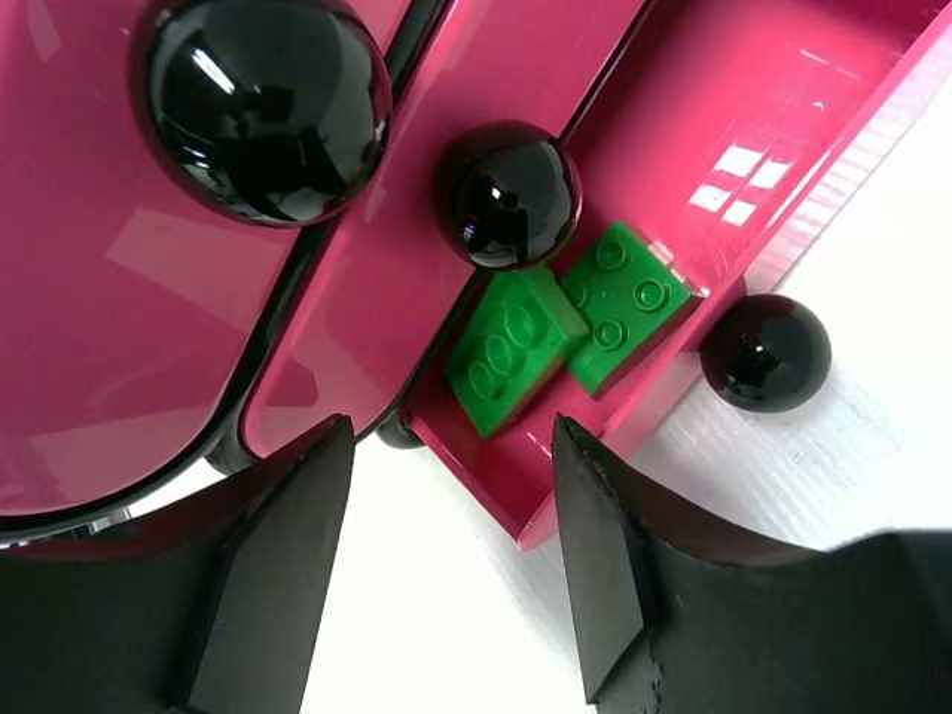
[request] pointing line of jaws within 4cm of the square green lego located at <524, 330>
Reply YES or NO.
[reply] YES
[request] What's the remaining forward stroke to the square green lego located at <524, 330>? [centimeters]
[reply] 4.3cm
